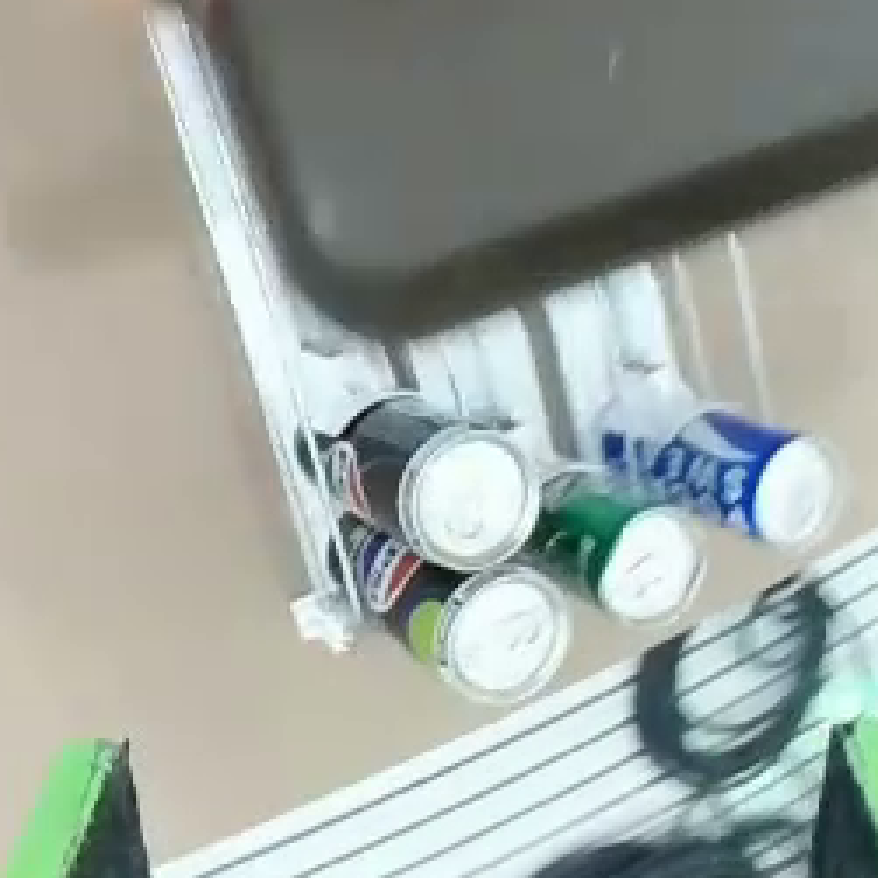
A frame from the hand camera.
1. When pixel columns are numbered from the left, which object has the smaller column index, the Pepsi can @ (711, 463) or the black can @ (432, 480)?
the black can
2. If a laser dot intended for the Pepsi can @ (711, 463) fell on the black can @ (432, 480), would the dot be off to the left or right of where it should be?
left
